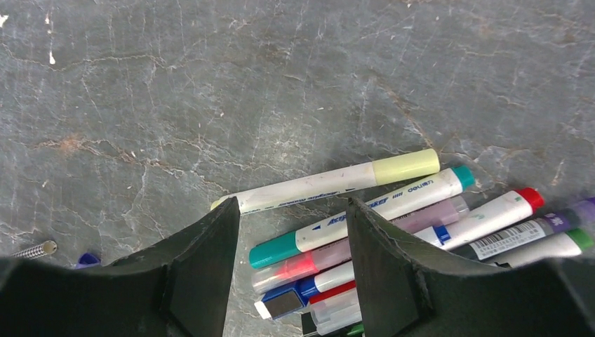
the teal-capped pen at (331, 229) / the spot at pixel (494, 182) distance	3.3 inches.
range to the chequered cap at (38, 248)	8.5 inches.
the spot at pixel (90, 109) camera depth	7.7 inches.
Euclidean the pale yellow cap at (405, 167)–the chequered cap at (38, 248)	10.0 inches.
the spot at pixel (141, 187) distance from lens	7.6 inches.
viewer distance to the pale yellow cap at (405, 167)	5.8 inches.
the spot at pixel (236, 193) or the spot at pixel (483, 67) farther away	The spot at pixel (236, 193).
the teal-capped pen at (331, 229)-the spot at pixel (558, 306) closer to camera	The spot at pixel (558, 306).
